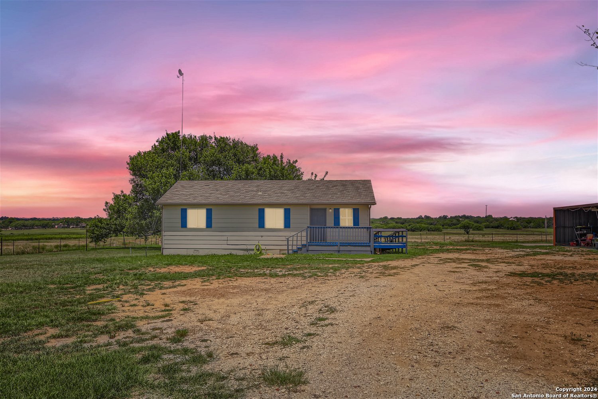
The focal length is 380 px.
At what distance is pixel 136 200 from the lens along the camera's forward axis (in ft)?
107

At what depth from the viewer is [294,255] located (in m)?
19.5

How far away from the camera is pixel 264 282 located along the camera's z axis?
11.9m

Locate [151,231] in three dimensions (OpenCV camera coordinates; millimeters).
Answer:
(-12417, 2664, 32031)

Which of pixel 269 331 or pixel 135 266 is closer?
pixel 269 331

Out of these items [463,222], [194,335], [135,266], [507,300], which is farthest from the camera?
[463,222]

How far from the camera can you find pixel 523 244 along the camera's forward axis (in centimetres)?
2983

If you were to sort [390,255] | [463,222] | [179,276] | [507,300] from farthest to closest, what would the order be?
[463,222] → [390,255] → [179,276] → [507,300]

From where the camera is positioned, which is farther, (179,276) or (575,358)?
(179,276)

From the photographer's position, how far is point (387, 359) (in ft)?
17.1

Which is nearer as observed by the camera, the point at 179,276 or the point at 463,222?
the point at 179,276

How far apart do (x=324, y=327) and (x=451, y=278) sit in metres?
6.85

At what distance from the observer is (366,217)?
22.1 metres

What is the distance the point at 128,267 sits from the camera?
16.4m

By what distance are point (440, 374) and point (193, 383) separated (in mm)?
3005

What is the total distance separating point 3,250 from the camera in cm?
2941

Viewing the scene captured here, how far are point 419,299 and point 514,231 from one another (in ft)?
221

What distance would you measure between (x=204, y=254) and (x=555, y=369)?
64.1ft

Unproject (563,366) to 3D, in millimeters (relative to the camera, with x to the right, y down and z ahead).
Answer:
(3417, 2159, 4930)

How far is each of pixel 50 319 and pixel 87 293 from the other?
3.01 m

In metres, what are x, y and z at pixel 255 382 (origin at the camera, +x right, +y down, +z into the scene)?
(-0.52, 2.18, 4.55)

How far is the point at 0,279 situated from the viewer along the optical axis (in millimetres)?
13648

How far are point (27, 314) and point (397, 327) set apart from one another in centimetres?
756
